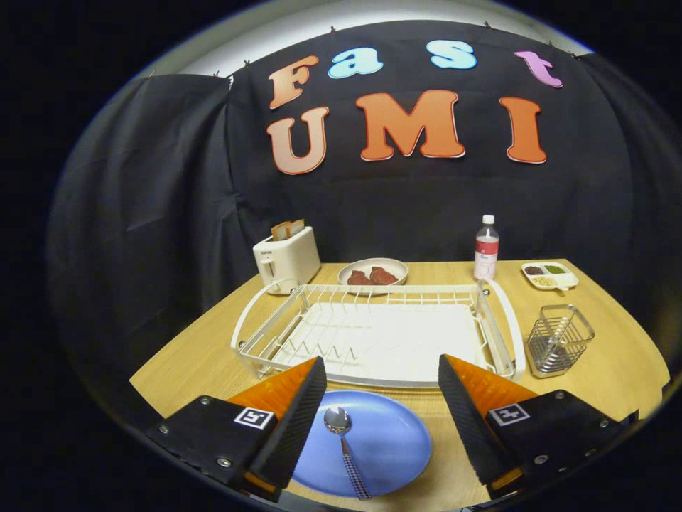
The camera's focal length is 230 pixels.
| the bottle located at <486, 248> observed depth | 472mm |
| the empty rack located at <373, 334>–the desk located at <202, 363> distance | 366mm |
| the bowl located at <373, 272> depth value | 663mm |
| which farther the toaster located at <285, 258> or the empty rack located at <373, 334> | The toaster |
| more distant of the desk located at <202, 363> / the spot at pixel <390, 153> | The spot at pixel <390, 153> |
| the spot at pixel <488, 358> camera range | 275mm |
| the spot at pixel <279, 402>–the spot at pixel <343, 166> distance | 833mm |
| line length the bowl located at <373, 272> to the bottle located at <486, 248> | 324mm |
